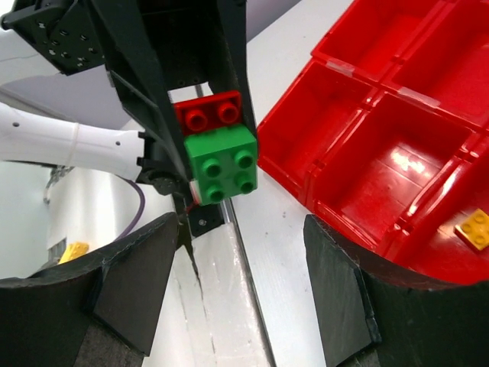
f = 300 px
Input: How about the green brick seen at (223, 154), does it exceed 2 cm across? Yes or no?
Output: Yes
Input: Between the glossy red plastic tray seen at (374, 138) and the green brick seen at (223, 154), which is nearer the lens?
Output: The green brick
